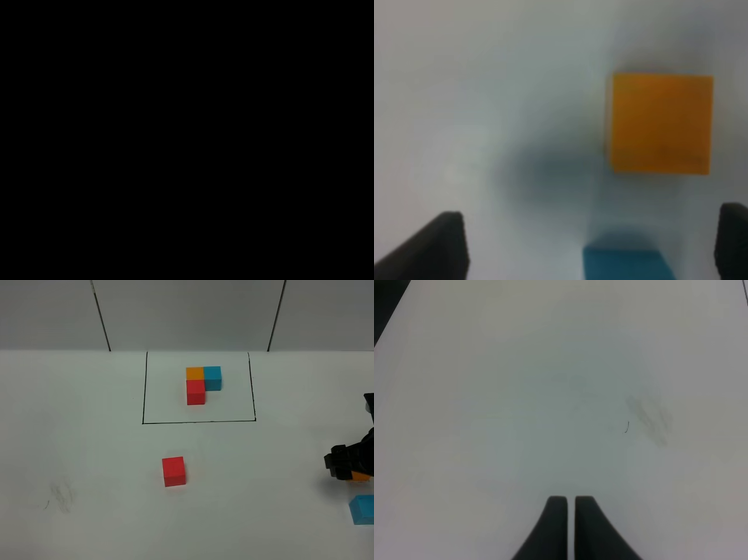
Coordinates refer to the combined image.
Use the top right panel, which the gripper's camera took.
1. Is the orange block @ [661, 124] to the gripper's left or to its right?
Right
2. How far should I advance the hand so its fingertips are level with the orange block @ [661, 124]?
About 4.2 cm
